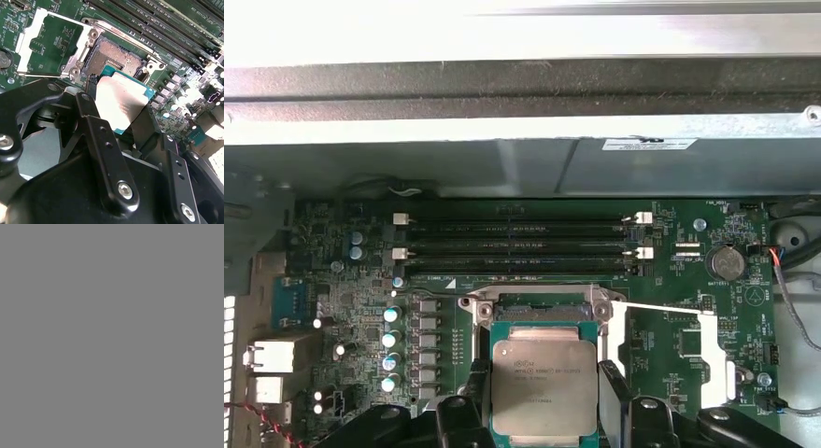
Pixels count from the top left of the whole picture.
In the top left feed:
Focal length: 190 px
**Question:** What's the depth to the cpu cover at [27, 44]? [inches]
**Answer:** About 5.7in from the camera.

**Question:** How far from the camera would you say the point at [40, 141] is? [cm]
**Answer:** About 19.9cm from the camera.

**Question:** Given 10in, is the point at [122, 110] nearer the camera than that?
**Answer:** yes

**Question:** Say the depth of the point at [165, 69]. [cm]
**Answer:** It's roughly 21.3cm from the lens.

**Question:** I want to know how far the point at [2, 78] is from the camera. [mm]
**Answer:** Somewhere near 217mm.

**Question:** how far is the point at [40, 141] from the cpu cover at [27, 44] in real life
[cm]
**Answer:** I'd say 10.3cm.

